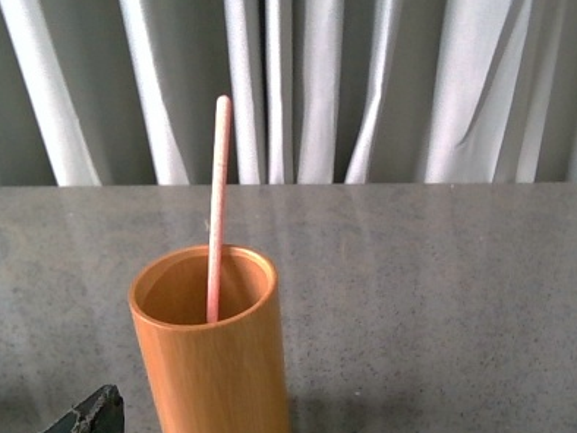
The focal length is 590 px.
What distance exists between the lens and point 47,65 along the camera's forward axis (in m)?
0.662

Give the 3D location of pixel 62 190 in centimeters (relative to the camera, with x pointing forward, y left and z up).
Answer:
(73.2, 27.6, 3.0)

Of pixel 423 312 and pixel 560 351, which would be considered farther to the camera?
pixel 423 312

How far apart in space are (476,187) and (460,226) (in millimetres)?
99

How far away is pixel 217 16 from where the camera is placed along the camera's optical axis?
2.169 ft

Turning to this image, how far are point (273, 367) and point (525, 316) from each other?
260 mm

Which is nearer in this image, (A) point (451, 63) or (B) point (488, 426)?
(B) point (488, 426)

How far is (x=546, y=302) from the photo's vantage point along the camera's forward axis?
0.494 m

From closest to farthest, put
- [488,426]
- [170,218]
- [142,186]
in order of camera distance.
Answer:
[488,426], [170,218], [142,186]

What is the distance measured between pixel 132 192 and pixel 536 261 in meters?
0.466

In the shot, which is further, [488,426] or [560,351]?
[560,351]

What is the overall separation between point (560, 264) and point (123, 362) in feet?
1.328

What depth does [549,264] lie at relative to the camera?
0.544 m

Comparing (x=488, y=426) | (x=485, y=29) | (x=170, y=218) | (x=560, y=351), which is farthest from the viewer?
(x=170, y=218)

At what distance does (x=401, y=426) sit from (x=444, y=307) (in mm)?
141

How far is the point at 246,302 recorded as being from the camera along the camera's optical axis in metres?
0.361

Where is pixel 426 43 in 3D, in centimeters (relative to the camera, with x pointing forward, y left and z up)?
(65.2, -15.2, 18.9)

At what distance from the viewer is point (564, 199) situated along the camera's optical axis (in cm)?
65.8

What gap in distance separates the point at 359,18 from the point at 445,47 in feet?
0.326

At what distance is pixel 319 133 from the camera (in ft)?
2.231

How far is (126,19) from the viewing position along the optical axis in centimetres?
64.1

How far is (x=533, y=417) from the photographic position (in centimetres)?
38.1

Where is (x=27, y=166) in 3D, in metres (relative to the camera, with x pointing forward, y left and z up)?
(0.772, 0.335, 0.063)
